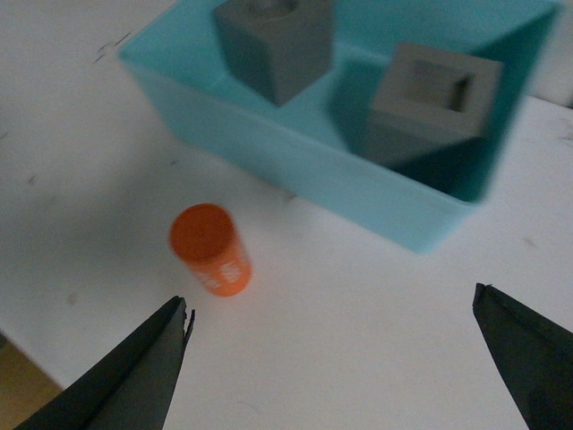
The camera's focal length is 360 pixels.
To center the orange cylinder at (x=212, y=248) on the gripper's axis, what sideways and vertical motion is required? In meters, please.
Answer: It's 0.057 m left and 0.065 m down in the gripper's frame.
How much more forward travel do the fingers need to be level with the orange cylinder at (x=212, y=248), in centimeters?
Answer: 11.8 cm or so.
